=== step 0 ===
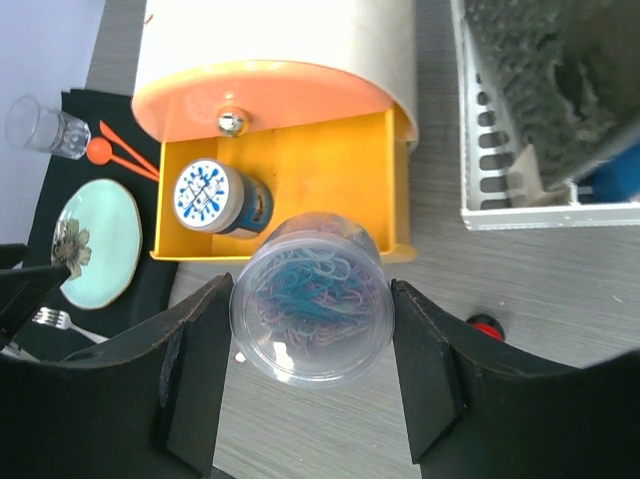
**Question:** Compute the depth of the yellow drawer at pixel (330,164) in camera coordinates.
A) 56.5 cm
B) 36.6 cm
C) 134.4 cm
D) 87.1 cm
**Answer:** B) 36.6 cm

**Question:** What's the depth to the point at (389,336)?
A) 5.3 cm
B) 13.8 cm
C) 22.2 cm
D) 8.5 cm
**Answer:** B) 13.8 cm

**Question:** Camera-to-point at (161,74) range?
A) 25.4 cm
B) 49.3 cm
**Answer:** A) 25.4 cm

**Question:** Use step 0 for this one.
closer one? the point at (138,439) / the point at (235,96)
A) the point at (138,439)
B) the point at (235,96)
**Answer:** A) the point at (138,439)

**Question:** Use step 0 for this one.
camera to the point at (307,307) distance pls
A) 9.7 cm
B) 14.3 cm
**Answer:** B) 14.3 cm

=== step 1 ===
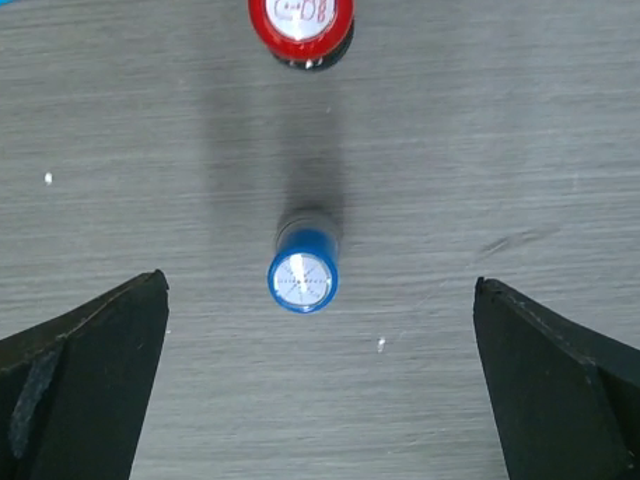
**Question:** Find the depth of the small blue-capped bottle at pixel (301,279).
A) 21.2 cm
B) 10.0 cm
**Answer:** A) 21.2 cm

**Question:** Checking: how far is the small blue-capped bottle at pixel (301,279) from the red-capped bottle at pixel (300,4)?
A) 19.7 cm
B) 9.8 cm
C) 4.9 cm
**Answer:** B) 9.8 cm

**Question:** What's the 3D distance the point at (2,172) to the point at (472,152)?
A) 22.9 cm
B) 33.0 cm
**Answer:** A) 22.9 cm

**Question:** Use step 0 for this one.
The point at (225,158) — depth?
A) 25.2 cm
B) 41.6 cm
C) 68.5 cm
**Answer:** B) 41.6 cm

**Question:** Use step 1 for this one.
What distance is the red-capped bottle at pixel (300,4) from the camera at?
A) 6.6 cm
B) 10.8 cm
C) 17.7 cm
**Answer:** C) 17.7 cm

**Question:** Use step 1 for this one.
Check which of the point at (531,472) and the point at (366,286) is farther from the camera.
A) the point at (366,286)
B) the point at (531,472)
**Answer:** A) the point at (366,286)

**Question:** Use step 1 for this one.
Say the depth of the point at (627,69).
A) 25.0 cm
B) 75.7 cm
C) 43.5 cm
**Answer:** A) 25.0 cm

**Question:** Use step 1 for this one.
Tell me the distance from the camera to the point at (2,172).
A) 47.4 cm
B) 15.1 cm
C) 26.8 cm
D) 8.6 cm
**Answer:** C) 26.8 cm

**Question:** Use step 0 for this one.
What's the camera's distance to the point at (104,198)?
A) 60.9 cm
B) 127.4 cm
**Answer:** A) 60.9 cm

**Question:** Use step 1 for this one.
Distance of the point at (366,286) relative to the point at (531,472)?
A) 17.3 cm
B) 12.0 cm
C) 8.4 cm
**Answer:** A) 17.3 cm

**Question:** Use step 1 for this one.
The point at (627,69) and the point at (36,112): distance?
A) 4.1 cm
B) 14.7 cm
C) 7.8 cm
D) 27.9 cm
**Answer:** D) 27.9 cm

